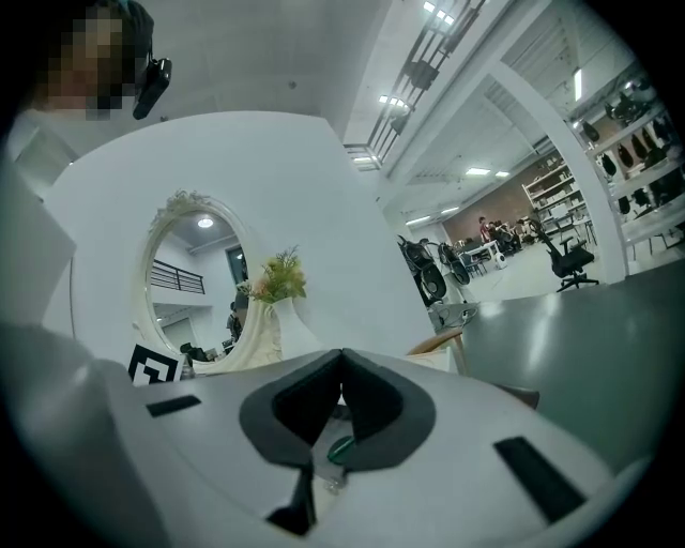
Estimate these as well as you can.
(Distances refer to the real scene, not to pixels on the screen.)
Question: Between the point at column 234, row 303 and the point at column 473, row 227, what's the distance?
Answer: 5.771 m

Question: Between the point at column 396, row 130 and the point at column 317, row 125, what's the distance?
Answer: 2.618 m

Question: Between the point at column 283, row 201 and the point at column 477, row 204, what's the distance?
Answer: 5.797 m

